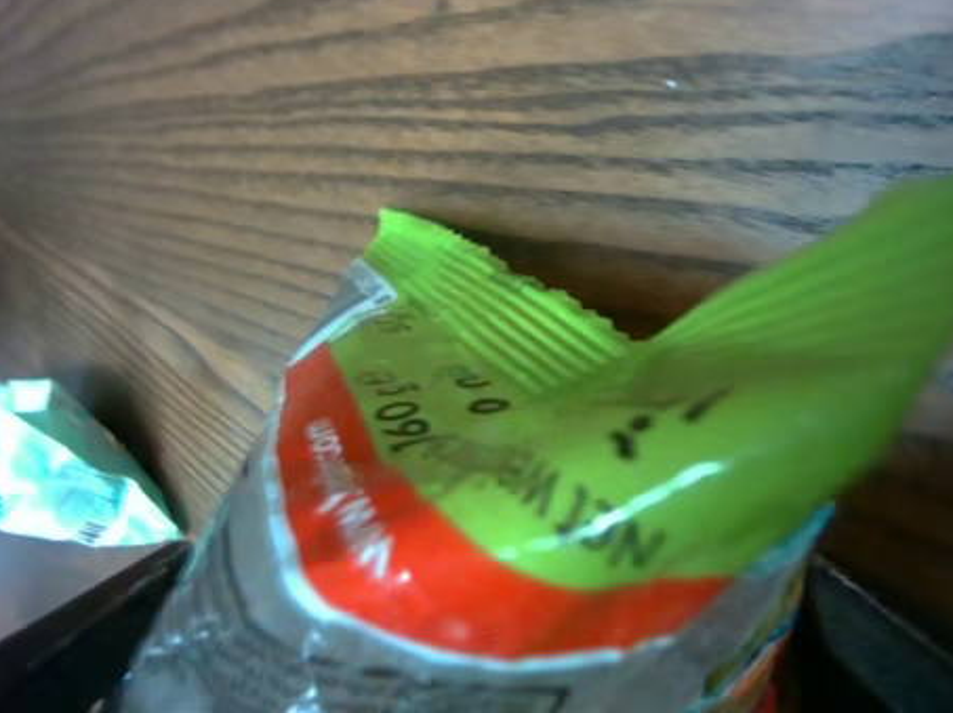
The off-center distance of the packet near column 32, row 472 from the gripper centerline is sixteen centimetres left.
The axial distance from the jaws to the packet near column 32, row 472 is twelve centimetres.
